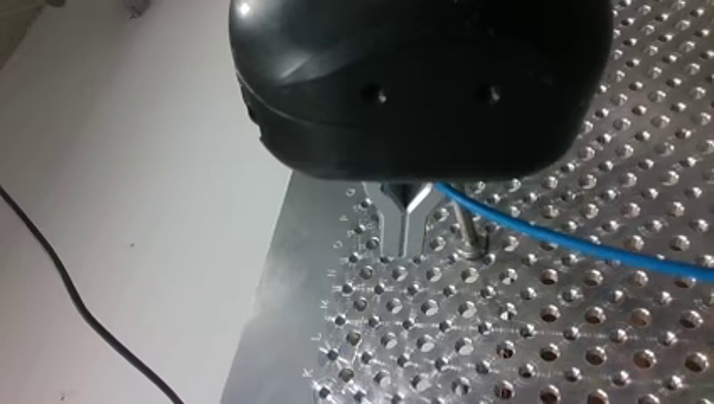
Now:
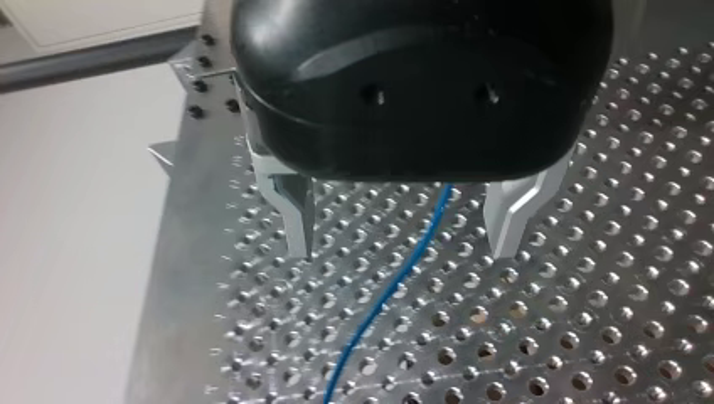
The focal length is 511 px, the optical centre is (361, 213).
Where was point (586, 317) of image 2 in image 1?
[675, 80]
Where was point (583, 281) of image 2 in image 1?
[679, 57]
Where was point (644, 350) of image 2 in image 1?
out of view
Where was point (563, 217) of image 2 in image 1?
[673, 14]
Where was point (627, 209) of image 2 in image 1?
out of view
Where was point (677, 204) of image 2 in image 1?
out of view
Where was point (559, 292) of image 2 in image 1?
[656, 64]
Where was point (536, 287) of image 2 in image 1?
[636, 62]
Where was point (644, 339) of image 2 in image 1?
out of view
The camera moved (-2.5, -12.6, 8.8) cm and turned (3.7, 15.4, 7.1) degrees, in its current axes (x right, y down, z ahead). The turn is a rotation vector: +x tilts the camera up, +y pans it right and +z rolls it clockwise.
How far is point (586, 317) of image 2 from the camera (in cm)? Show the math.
Match in image 1: (675, 80)
Lens distortion: small
With the camera's turn undone = (675, 80) rotated by (-3.7, -15.4, -7.1) degrees = (492, 102)
Parallax in y = 102 - 317 = -215 px
Pixels from centre = 102 - 213 = -111 px
Depth = (focal length * move down - pixels from centre * move ahead) / parallax = (511 * (-12.6) - (-111) * 8.8) / (-215) = (-6438.6 - (-976.8)) / (-215) = -5461.8 / (-215) = 25.4 cm
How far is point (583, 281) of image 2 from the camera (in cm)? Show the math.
Match in image 1: (679, 57)
Lens distortion: small
With the camera's turn undone = (679, 57) rotated by (-3.7, -15.4, -7.1) degrees = (493, 82)
Parallax in y = 82 - 281 = -199 px
Pixels from centre = 82 - 213 = -131 px
Depth = (focal length * move down - pixels from centre * move ahead) / parallax = (511 * (-12.6) - (-131) * 8.8) / (-199) = (-6438.6 - (-1152.8)) / (-199) = -5285.8 / (-199) = 26.6 cm
